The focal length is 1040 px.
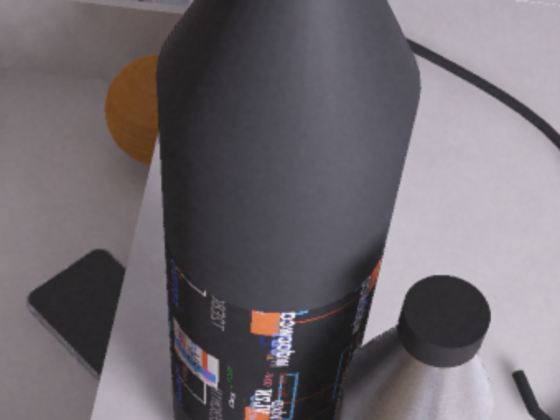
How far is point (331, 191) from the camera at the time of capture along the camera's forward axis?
0.335 metres

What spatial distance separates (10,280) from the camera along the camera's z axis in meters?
0.700

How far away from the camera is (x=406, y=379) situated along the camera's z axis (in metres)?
0.366

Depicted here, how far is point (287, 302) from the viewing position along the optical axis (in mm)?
379

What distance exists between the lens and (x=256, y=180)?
32.8 cm

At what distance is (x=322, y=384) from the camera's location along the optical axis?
438mm

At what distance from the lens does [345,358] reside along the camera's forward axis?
17.16 inches

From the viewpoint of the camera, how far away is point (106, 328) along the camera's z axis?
671 mm

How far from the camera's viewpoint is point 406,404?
14.56 inches
